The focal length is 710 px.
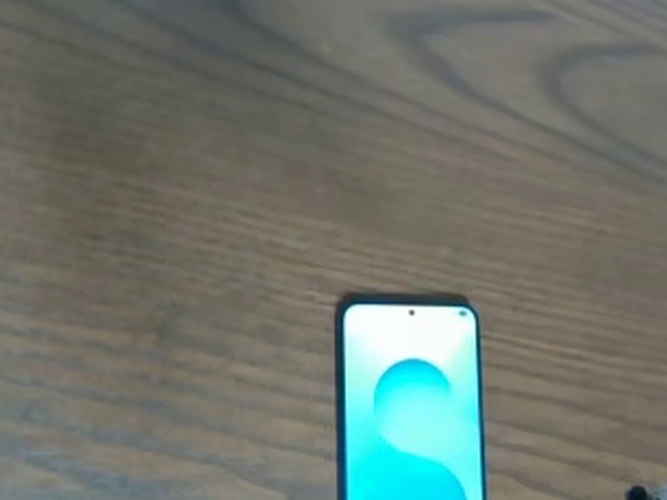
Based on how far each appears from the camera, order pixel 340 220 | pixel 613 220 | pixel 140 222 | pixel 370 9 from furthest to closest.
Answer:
pixel 613 220, pixel 370 9, pixel 340 220, pixel 140 222

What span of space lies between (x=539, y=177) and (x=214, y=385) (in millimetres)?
216

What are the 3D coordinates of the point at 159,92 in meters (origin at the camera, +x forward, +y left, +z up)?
(0.331, 0.081, 0.073)

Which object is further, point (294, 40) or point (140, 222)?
point (294, 40)

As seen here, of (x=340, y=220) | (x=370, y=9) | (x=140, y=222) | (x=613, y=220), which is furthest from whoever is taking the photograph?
(x=613, y=220)

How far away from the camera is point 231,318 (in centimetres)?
32.3

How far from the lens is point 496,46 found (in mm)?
408

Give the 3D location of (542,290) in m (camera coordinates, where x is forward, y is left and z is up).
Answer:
(0.388, -0.113, -0.022)

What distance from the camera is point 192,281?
320mm

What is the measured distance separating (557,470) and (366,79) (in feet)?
0.749

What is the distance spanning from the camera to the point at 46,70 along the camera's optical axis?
0.314 metres

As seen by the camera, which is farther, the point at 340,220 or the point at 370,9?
the point at 370,9

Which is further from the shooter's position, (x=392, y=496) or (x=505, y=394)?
(x=505, y=394)

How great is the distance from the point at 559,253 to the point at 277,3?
202mm

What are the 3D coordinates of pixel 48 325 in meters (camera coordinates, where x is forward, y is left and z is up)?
(0.294, 0.121, -0.032)

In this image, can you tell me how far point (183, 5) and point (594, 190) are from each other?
0.813 ft

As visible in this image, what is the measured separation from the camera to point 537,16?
1.390 feet

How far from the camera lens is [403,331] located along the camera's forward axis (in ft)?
1.128

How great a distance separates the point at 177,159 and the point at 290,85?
0.070 m

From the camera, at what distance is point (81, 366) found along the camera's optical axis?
29.5 centimetres

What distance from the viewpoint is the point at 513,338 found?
0.375 meters

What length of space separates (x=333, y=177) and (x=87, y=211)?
0.119m

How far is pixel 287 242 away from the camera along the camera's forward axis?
340 mm
